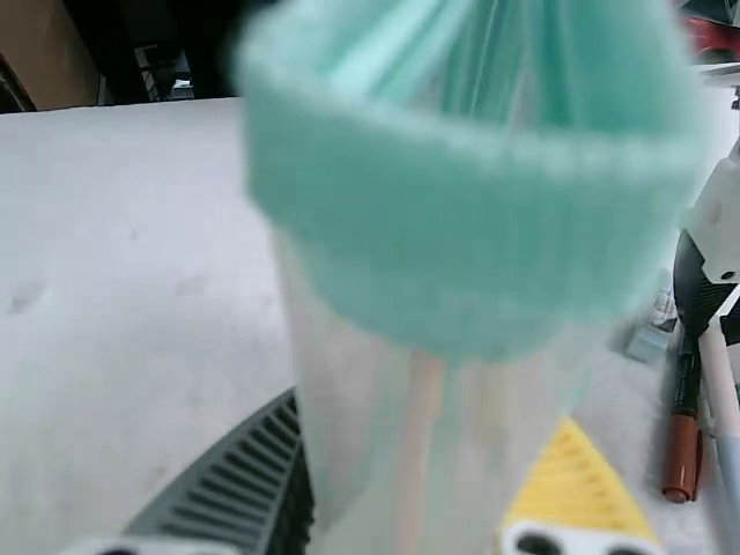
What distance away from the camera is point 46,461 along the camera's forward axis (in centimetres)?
23.9

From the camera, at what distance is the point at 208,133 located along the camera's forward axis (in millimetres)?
419

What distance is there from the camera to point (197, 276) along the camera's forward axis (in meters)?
0.317

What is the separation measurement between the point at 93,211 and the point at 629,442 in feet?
1.152

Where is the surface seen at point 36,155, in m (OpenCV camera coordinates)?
(-0.251, -0.094, 0.395)

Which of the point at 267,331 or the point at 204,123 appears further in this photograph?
the point at 204,123

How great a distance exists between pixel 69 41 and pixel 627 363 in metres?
1.399

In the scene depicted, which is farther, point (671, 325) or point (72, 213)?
point (72, 213)

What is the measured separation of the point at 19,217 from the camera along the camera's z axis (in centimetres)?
34.8

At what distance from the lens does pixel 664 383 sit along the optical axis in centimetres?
27.2

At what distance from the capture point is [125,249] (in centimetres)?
33.2

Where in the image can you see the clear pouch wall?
(382, 394)

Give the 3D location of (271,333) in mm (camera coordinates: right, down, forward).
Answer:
(-55, 30, 290)

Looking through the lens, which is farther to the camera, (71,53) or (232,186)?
(71,53)

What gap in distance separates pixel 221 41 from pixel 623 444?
54.7 centimetres

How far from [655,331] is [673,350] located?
0.53 inches

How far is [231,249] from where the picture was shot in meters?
0.334

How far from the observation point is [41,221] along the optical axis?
13.66 inches
